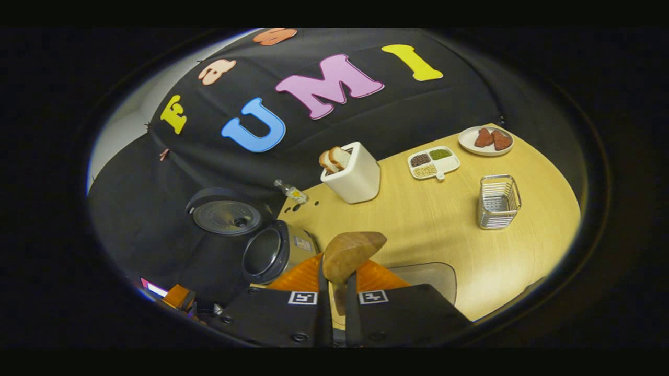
Which one is farther, camera-wise: the wooden spoon at 350,253 or the rice tray at 441,271? -> The rice tray.
Which one is farther, camera-wise: the spot at pixel 362,116 or the spot at pixel 327,190? -> The spot at pixel 327,190.
Which one is farther, camera-wise: the spot at pixel 268,178 or the spot at pixel 350,144? -> The spot at pixel 268,178.
Which one is farther, camera-wise: the spot at pixel 279,109 or the spot at pixel 289,289? -> The spot at pixel 279,109.
Q: distance between the spot at pixel 279,109 and the rice tray at 441,271? -> 78.1 cm.
I'd like to know the distance between the wooden spoon at 350,253 and the spot at pixel 362,116. -> 60.9 cm.
